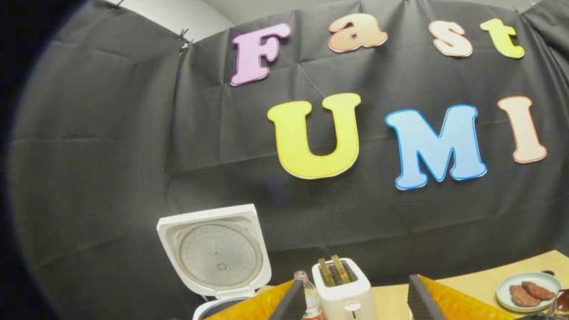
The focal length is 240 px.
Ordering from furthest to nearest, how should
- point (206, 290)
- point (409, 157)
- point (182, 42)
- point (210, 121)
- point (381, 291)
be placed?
point (182, 42), point (210, 121), point (409, 157), point (381, 291), point (206, 290)

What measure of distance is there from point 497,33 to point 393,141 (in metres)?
0.86

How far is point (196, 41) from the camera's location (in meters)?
1.20

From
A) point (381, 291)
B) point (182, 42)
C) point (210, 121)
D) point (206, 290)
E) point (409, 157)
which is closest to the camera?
point (206, 290)

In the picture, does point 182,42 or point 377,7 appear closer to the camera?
point 377,7

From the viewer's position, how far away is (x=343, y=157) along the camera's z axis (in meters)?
0.82

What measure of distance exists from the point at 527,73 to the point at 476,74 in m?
0.31

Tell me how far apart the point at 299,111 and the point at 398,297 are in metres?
0.84

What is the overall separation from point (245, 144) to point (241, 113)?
0.16m

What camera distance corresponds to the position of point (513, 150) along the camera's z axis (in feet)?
1.87

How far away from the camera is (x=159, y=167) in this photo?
37.80 inches

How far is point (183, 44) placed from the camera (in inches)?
46.66

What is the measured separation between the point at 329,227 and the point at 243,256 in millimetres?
385

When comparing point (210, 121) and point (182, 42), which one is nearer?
point (210, 121)

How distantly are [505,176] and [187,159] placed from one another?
136.8 centimetres

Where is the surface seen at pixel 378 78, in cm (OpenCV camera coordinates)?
(34.1, -36.9, 79.7)

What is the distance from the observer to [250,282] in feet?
1.81

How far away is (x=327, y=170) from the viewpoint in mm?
836

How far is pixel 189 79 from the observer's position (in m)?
1.10

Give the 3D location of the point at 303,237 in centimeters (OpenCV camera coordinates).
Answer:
(6.1, 33.6, 84.3)

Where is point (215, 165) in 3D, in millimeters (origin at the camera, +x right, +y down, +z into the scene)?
(-306, 20, 987)

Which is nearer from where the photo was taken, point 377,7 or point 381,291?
point 381,291

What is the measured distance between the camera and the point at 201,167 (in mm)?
1009
